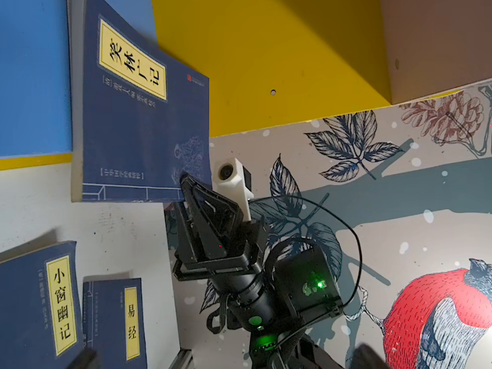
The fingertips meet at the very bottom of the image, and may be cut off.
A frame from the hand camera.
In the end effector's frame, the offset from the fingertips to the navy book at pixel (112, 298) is 6 inches to the left, 11 inches down and 11 inches forward.
